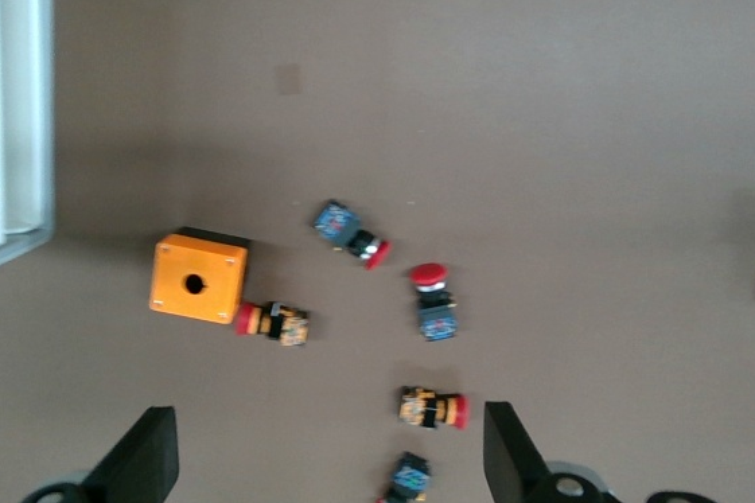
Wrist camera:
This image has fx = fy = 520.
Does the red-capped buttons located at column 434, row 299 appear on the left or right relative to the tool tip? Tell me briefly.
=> That's right.
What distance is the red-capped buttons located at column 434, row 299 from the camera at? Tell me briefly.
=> About 556 mm.
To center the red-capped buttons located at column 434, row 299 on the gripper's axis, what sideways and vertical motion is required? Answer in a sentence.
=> It's 82 mm right and 58 mm down in the gripper's frame.
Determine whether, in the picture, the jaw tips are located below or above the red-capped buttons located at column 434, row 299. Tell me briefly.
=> The jaw tips appear below the red-capped buttons located at column 434, row 299 in the picture.
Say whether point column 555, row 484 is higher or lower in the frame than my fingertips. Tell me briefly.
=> In the frame, point column 555, row 484 appears lower than the fingertips.
